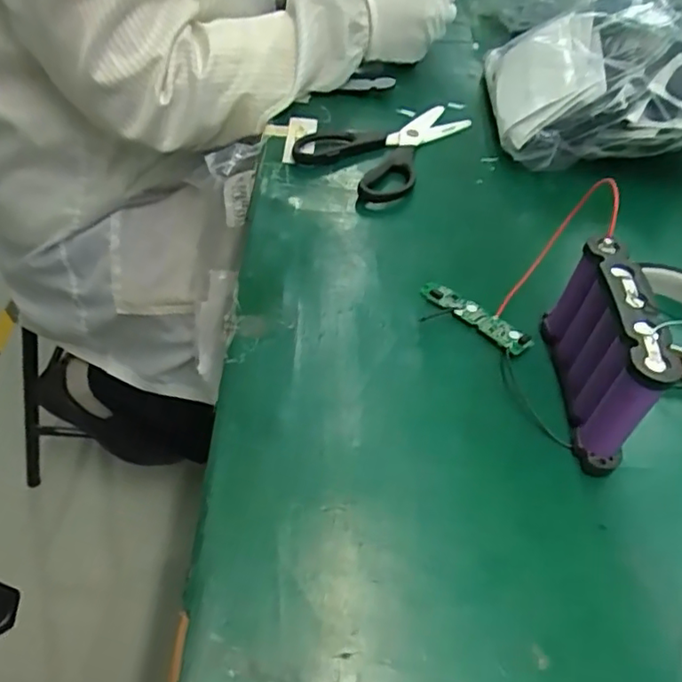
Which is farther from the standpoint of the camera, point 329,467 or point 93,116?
point 93,116

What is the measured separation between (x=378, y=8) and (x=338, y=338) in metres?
0.487

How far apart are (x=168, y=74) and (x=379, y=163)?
0.197m

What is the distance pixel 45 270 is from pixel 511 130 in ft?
1.823

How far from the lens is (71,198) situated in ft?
2.254

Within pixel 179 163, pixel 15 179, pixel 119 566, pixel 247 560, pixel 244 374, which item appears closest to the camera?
pixel 247 560

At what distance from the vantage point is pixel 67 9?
48.1 centimetres

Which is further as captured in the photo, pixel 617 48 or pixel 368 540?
pixel 617 48

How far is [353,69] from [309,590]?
0.546 m

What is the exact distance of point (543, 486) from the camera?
33.2cm

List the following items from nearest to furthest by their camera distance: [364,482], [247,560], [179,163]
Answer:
[247,560] → [364,482] → [179,163]

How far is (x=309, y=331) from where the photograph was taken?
0.390 meters

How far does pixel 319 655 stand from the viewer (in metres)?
0.260

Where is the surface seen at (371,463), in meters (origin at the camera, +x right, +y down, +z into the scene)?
(0.017, 0.067, 0.330)

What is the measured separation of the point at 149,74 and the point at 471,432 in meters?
0.396

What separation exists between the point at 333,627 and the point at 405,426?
118 millimetres

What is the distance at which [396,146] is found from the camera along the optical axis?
56.7cm

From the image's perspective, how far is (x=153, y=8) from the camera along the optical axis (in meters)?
0.501

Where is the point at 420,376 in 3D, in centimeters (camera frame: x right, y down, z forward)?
(4.9, 2.2, 37.5)

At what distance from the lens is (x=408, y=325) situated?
1.318ft

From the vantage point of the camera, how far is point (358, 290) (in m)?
0.417

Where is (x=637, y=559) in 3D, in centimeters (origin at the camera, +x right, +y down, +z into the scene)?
(14.9, 11.0, 30.6)

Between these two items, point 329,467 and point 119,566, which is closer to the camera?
point 329,467
